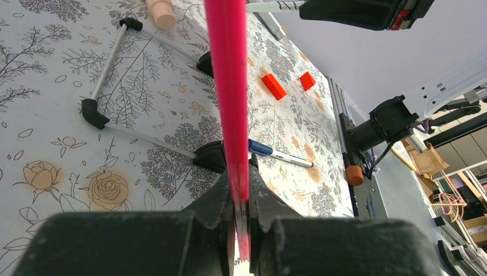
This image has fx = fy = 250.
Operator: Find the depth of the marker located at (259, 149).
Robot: 316 mm
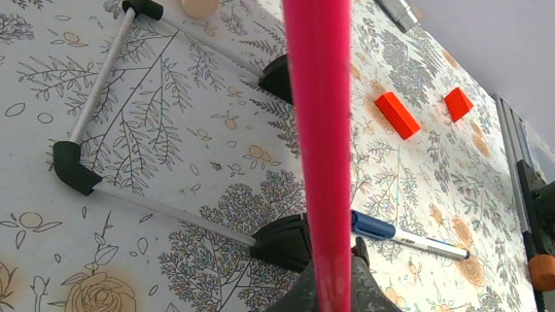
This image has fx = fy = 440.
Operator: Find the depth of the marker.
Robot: 311 mm
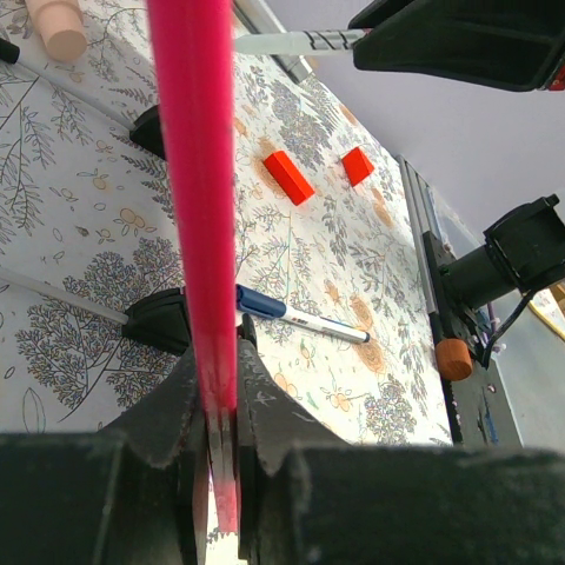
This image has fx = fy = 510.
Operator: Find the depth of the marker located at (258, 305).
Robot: 315 mm
